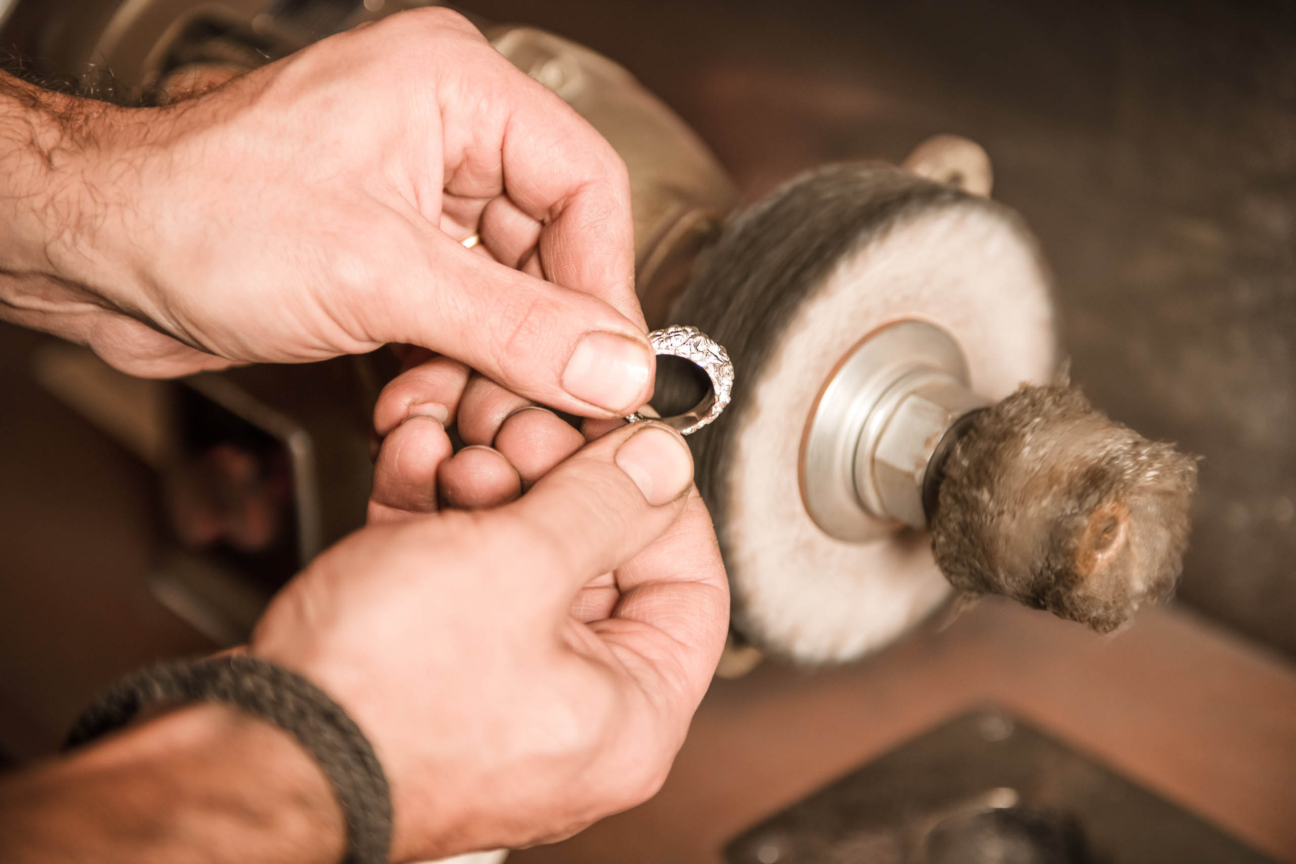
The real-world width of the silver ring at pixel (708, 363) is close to 21 mm.
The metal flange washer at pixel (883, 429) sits 317 mm from the camera.
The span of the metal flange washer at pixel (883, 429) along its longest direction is 51 mm.
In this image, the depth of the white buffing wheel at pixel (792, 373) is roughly 303 mm.
